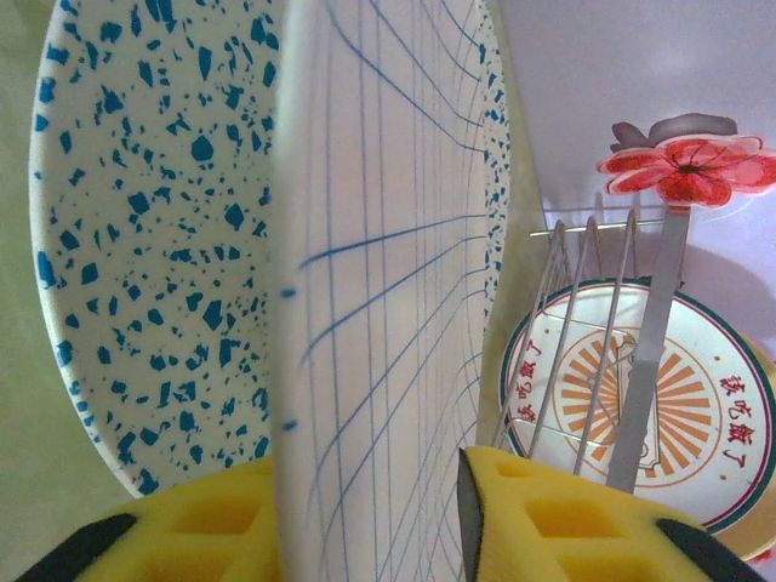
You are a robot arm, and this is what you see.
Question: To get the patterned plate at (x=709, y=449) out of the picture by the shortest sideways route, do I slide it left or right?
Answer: right

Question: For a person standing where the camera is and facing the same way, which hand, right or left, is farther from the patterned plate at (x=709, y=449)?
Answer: left

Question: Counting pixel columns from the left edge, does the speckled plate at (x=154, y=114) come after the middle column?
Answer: no

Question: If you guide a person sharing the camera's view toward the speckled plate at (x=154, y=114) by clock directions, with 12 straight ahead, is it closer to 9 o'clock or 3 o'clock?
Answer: 9 o'clock

